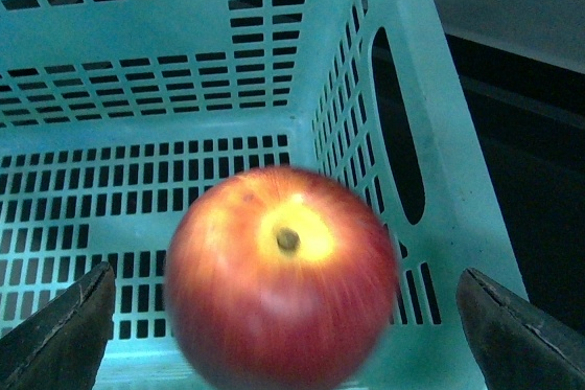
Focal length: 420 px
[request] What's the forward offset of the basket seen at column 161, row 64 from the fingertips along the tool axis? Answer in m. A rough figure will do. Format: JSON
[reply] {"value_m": 0.25}
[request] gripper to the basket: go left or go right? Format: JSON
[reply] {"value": "left"}
